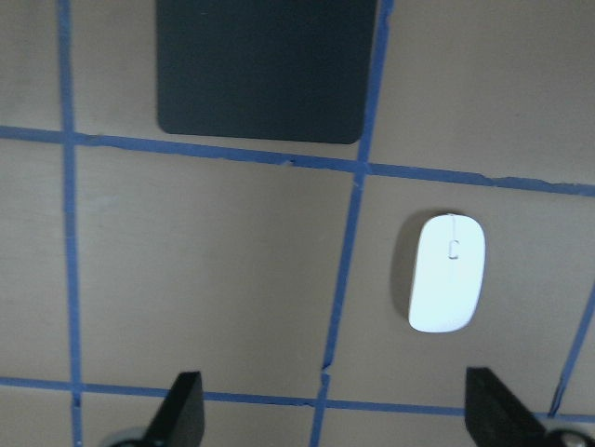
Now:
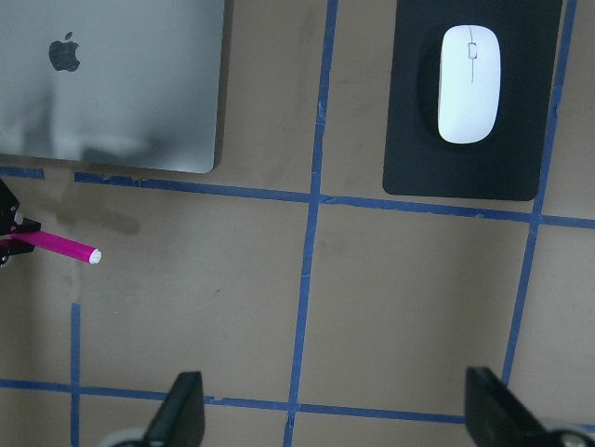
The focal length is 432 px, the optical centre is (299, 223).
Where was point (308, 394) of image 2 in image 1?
[94, 375]
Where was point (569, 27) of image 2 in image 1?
out of view
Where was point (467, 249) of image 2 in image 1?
[274, 205]
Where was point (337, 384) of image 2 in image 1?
[128, 363]
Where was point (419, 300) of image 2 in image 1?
[219, 267]
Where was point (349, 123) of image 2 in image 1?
[102, 34]
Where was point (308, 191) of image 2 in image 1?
[59, 128]
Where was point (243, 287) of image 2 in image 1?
out of view
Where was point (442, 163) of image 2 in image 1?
[232, 92]
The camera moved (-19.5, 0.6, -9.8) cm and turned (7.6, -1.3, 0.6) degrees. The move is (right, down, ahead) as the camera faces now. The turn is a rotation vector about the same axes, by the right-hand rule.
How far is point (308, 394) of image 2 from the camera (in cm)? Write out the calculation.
Same point in image 1: (94, 375)
Lens distortion: small
Corrected for the turn = (94, 375) rotated by (-7.6, 1.3, -0.6) degrees = (96, 443)
Shift in x = 96 - 308 = -212 px
Pixels from centre = 96 - 299 = -203 px
Depth = (focal length * move right - pixels from centre * move ahead) / shift = (432 * (-19.5) - (-203) * (-9.8)) / (-212) = (-8424 - 1989.4) / (-212) = -10413.4 / (-212) = 49.1 cm
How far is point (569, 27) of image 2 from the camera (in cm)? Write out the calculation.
Same point in image 1: out of view, so can't triangulate
Estimated depth: about 43.4 cm
